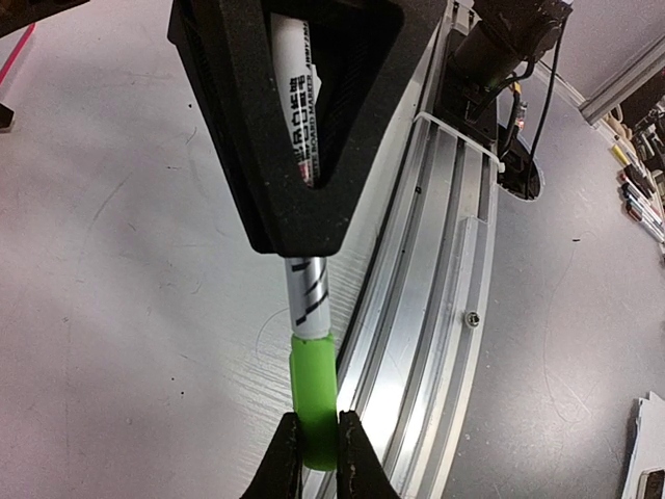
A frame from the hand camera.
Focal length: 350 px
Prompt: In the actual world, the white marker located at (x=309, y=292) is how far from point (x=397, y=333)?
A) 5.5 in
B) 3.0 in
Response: A) 5.5 in

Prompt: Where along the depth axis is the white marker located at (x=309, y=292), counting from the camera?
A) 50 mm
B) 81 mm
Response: B) 81 mm

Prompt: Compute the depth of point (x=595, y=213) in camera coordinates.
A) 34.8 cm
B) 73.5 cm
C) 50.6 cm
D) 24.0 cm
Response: A) 34.8 cm

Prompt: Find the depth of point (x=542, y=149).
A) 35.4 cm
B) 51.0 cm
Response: A) 35.4 cm

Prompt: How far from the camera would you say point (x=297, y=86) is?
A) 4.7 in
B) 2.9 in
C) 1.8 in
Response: B) 2.9 in

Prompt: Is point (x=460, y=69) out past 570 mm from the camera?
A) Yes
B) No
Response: B) No

